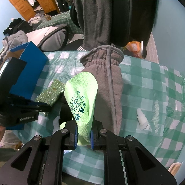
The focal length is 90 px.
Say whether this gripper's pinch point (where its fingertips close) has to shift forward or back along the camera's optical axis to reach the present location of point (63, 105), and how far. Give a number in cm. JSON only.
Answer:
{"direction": "forward", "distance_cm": 6.3}

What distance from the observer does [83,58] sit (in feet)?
0.554

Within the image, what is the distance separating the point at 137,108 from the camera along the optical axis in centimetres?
19.8

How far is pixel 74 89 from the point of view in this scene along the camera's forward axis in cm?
10.7

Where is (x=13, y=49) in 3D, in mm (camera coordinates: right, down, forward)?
(-359, -205, 242)

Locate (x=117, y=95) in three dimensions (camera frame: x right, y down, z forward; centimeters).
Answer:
(4.4, 0.5, 14.8)

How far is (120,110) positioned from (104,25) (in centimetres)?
46.2

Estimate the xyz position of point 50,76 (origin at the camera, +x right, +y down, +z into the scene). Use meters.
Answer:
(-0.140, -0.053, 0.271)

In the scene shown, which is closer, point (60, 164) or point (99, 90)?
point (60, 164)

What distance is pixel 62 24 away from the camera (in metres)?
1.130

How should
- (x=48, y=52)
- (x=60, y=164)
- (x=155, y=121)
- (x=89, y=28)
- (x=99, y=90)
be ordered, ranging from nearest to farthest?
1. (x=60, y=164)
2. (x=99, y=90)
3. (x=155, y=121)
4. (x=48, y=52)
5. (x=89, y=28)

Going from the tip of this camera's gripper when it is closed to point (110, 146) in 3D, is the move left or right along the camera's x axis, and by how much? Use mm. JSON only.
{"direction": "right", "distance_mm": 28}

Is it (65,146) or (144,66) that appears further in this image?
(144,66)

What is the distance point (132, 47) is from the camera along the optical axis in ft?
2.176

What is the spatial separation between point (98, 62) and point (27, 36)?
166.0cm

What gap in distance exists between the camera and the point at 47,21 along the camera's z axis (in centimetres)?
119.0

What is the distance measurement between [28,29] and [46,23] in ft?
1.652

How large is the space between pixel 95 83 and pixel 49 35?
2.066 feet

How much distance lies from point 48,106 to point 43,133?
0.101 m

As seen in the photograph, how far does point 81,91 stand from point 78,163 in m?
0.205

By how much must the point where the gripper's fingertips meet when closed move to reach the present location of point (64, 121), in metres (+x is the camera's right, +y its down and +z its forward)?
(-0.053, 0.033, 0.063)

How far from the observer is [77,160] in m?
0.181

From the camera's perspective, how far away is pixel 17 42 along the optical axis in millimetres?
664

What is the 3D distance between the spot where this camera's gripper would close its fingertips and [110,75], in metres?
0.081

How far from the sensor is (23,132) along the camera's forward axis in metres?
0.228

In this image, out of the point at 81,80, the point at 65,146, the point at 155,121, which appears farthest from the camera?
the point at 155,121

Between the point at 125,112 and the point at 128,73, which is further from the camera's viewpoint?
the point at 128,73
